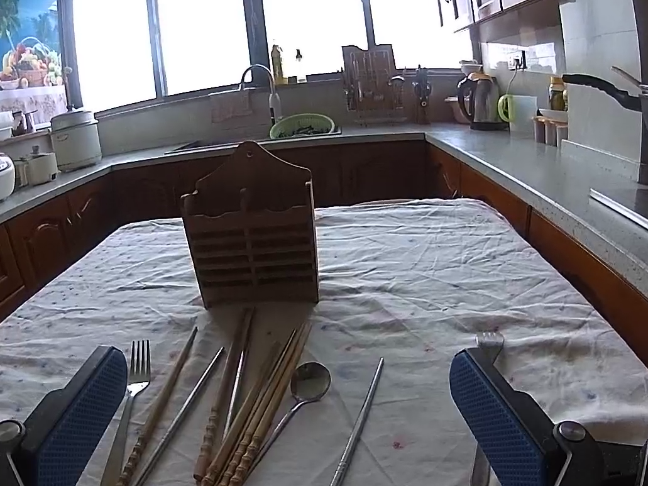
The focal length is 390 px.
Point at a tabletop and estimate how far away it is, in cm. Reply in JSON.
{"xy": [435, 257], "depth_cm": 50.1}
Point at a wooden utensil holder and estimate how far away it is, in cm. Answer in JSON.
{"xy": [251, 240], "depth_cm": 42.2}
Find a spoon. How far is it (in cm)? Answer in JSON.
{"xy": [300, 400], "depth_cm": 29.2}
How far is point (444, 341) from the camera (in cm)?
33.8
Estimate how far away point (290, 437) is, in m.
0.26
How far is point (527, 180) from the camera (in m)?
0.64
